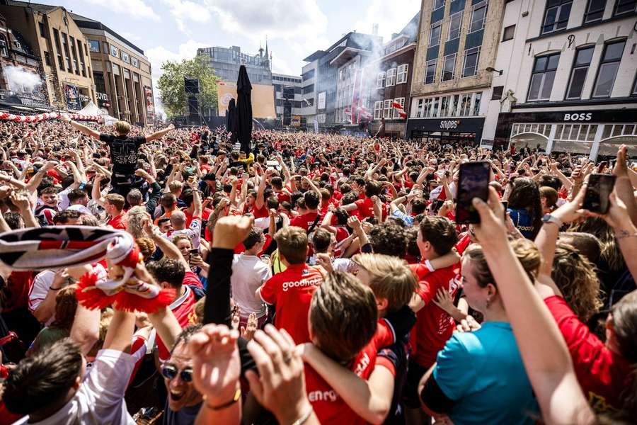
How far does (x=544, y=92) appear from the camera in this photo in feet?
59.6

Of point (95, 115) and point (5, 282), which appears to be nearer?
point (5, 282)

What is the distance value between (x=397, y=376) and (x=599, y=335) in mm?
1341

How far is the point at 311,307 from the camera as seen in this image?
1337mm

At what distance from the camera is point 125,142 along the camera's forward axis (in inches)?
224

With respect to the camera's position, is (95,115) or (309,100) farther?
(309,100)

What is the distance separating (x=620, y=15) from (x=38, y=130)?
33458mm

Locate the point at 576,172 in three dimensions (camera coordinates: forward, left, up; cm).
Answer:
(432, -396, 61)

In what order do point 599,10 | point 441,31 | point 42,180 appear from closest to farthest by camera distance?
1. point 42,180
2. point 599,10
3. point 441,31

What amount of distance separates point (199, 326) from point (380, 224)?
1.84 metres

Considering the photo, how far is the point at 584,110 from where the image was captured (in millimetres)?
15930

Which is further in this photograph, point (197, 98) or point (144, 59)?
point (144, 59)

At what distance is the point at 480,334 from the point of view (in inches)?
53.9

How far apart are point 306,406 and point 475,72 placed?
91.0 feet

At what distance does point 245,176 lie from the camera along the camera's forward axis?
6.11 m

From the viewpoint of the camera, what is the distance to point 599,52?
15.4 meters

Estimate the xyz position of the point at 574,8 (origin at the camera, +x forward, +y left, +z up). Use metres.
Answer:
(16.36, -14.87, 11.83)

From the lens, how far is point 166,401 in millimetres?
2219

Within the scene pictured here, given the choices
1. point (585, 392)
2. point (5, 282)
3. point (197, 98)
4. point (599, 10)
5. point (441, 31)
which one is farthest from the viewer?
point (197, 98)

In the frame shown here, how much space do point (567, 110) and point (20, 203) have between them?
23350mm

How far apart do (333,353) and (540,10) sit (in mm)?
25830

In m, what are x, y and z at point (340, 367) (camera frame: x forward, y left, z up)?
(1.22, -0.09, -0.67)

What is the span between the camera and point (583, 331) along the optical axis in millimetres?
1336
